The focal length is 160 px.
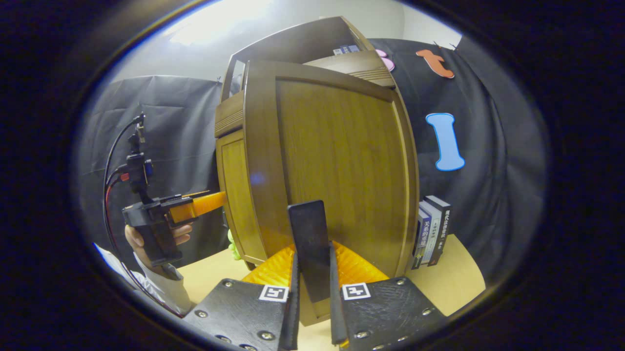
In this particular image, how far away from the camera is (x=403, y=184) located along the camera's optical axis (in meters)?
0.27

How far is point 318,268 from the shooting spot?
0.12m

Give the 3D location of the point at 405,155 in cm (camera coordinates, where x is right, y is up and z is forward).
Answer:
(17.1, 5.0, 25.3)

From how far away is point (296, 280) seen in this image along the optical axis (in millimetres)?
79

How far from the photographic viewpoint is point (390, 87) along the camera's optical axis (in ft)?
0.84

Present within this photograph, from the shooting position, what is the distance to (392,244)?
0.883 feet

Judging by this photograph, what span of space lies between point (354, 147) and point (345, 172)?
41 mm

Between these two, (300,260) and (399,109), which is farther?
(399,109)

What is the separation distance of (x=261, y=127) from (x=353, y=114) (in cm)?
13.1

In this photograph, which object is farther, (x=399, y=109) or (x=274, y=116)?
(x=399, y=109)

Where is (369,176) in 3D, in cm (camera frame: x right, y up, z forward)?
(8.3, 0.5, 22.0)

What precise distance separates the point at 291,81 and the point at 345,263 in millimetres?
216

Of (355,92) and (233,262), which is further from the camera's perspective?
(233,262)

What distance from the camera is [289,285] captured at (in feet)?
0.23

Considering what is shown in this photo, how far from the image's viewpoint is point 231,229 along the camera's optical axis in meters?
0.50

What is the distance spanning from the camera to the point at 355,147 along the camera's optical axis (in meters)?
0.20

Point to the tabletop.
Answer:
[454, 278]

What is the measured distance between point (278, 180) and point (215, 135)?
1.556 feet
